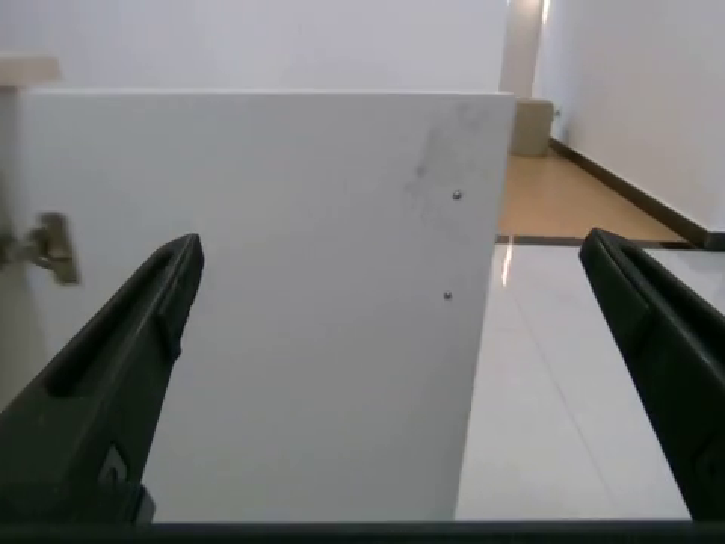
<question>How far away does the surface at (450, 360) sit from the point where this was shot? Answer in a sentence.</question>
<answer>The range from the camera to the surface at (450, 360) is 49.2 centimetres.</answer>
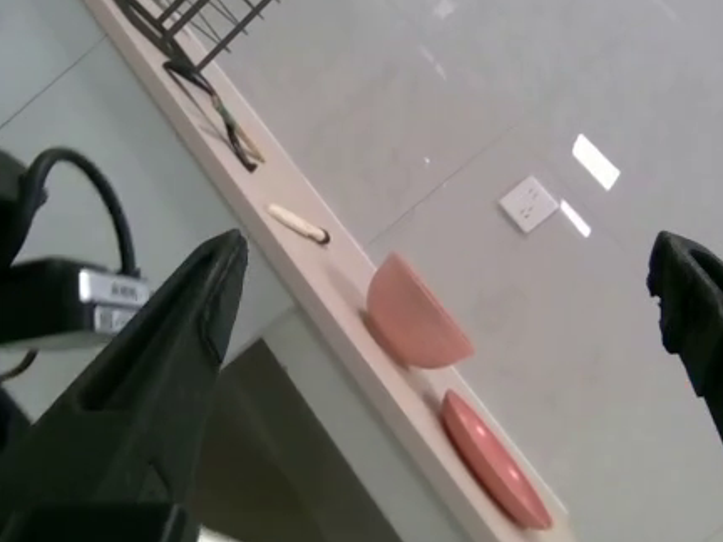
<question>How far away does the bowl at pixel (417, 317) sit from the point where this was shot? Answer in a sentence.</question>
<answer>The range from the camera to the bowl at pixel (417, 317) is 54.3 centimetres.</answer>
